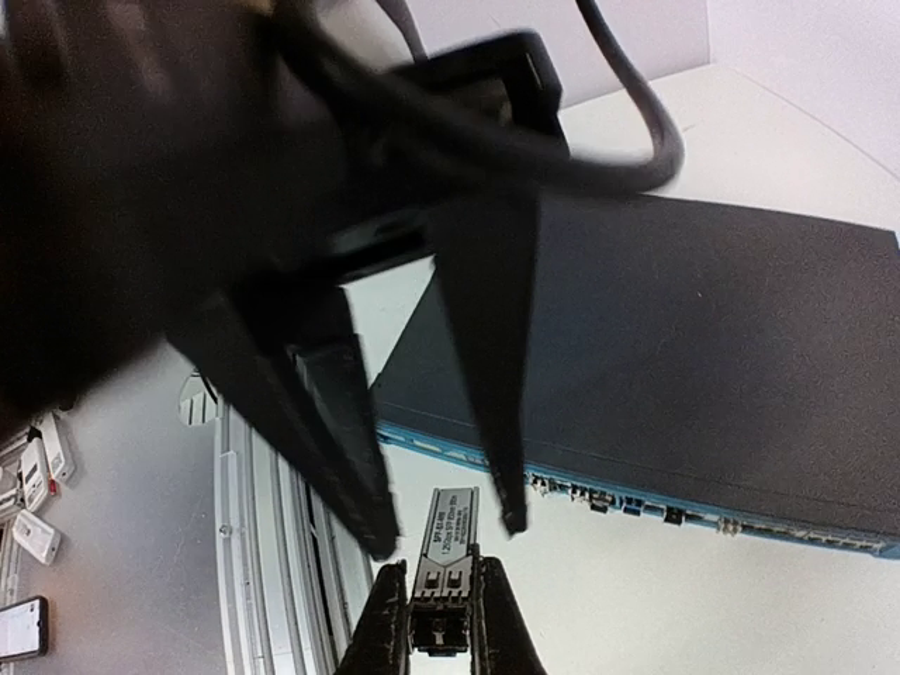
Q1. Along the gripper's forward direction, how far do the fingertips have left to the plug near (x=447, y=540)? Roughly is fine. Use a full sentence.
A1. The along-axis distance from the fingertips to the plug near (x=447, y=540) works out to 2cm.

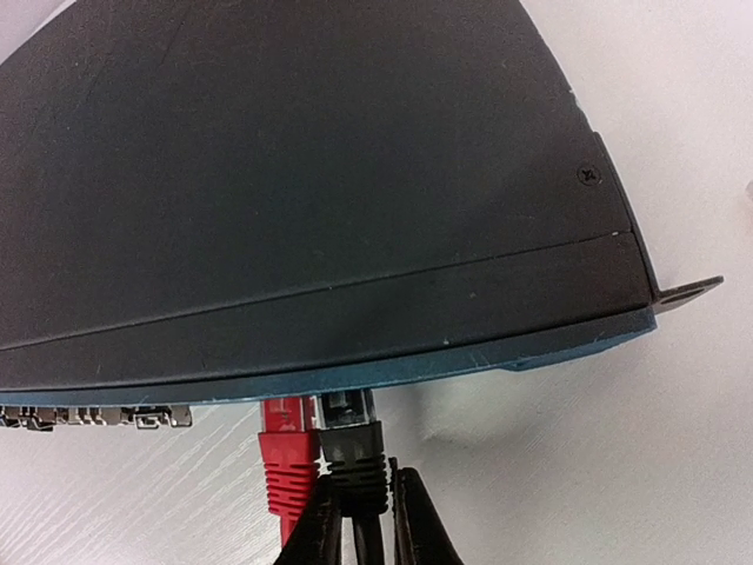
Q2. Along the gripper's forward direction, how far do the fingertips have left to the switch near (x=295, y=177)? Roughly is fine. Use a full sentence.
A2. The along-axis distance from the fingertips to the switch near (x=295, y=177) works out to 3cm.

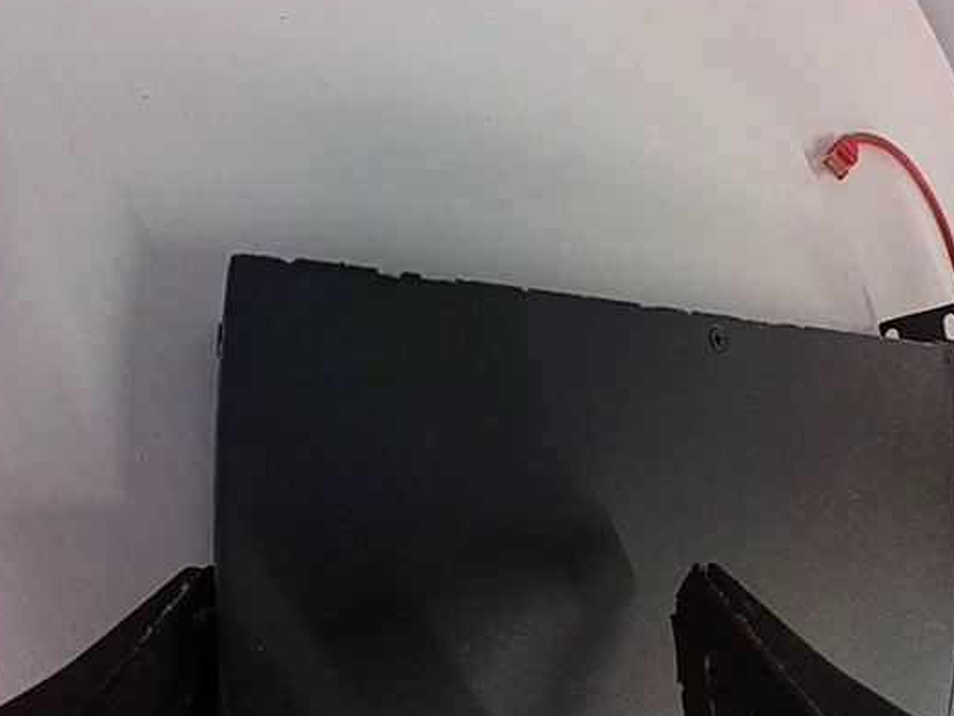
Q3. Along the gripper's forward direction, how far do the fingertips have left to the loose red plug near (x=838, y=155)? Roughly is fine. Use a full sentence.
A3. The along-axis distance from the fingertips to the loose red plug near (x=838, y=155) works out to 19cm.

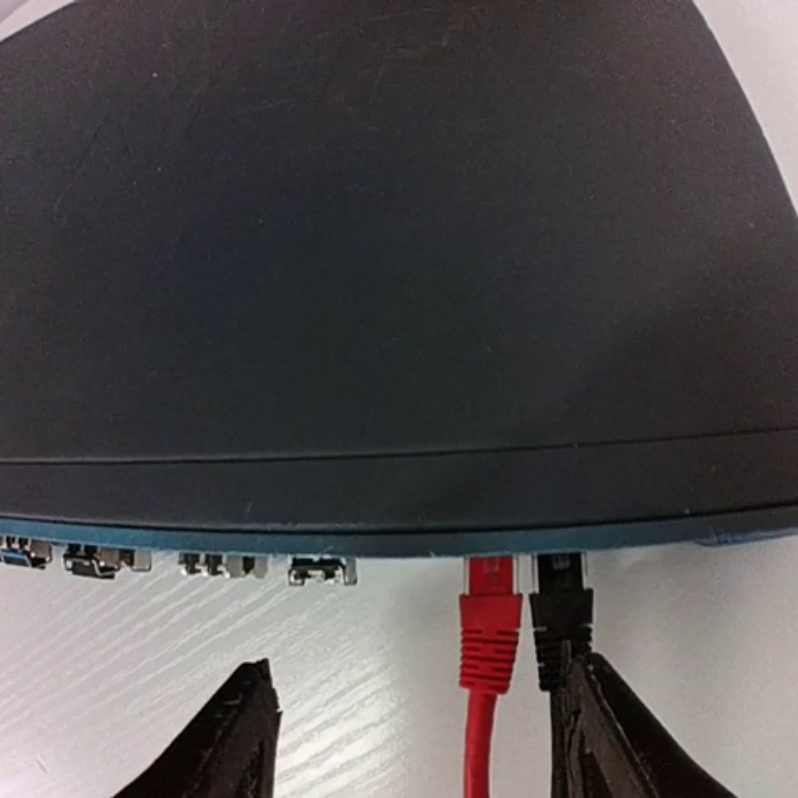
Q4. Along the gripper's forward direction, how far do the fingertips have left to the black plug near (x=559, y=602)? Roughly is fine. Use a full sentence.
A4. The along-axis distance from the fingertips to the black plug near (x=559, y=602) works out to 2cm.

